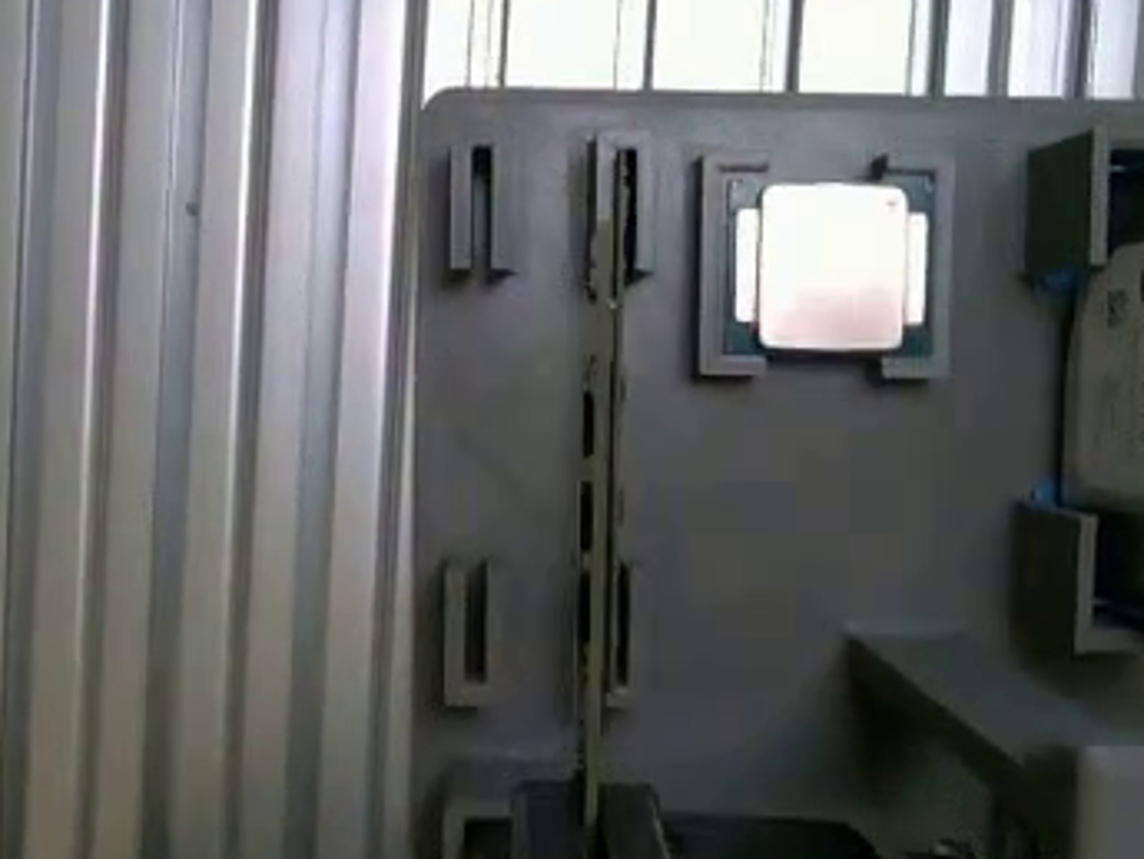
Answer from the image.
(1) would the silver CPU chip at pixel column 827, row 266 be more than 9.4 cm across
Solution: No
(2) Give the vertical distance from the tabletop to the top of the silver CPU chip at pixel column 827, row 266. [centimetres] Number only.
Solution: 2.3
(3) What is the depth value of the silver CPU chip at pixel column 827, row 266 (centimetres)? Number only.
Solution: 33.1
